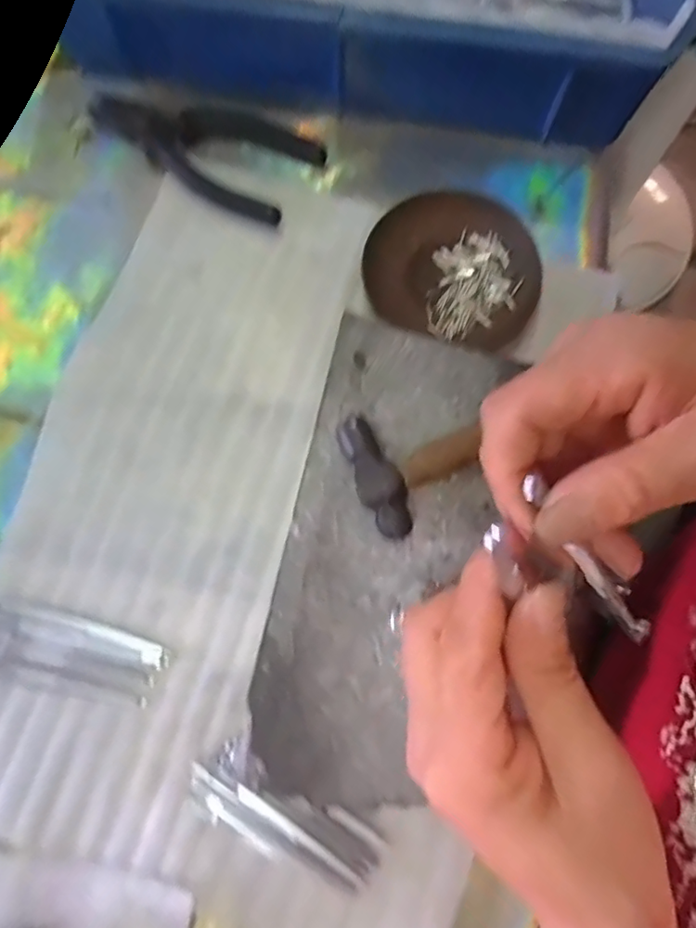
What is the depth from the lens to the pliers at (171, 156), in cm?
38.9
